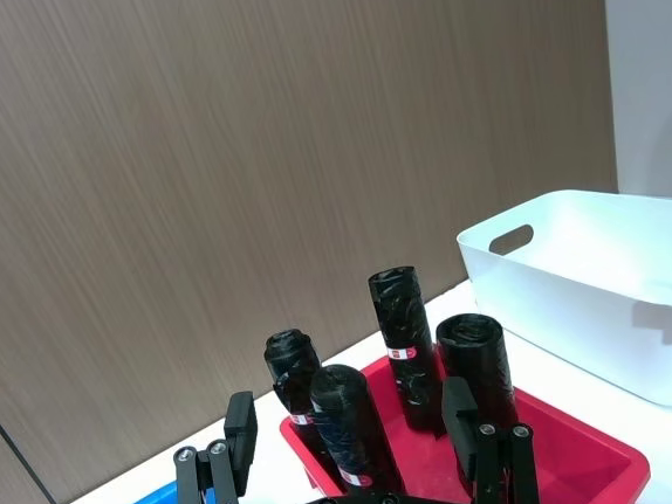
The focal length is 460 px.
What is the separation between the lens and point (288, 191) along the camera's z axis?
1.881 feet

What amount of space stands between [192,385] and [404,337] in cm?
28.6

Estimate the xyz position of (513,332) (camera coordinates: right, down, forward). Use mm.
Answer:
(219, 100, 572)

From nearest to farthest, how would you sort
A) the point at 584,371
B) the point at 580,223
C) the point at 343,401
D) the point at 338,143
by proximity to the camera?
the point at 343,401, the point at 584,371, the point at 338,143, the point at 580,223

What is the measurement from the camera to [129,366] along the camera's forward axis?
52.4 centimetres

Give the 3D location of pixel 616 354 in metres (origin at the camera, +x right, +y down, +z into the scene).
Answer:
(0.258, 0.095, 0.424)

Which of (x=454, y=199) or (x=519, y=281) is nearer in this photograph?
(x=519, y=281)

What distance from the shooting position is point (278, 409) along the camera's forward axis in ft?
1.894

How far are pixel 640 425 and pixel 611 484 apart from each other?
0.494 feet

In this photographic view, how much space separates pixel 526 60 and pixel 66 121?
0.640 metres

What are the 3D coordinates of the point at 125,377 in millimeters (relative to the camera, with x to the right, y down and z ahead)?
(-242, 144, 524)

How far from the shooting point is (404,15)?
60.0cm

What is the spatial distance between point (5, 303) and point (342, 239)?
38.6 centimetres

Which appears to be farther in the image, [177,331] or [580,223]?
[580,223]

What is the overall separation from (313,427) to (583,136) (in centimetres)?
70.1

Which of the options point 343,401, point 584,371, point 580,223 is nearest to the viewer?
point 343,401

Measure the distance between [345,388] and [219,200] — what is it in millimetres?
313

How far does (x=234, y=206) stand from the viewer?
1.791 feet

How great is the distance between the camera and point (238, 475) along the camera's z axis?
154 millimetres

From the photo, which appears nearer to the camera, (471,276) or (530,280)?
(530,280)

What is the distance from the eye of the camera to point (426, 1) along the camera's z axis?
2.002ft

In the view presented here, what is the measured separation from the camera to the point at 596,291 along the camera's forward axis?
40.9 centimetres

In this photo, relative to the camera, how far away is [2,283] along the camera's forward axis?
0.453 metres
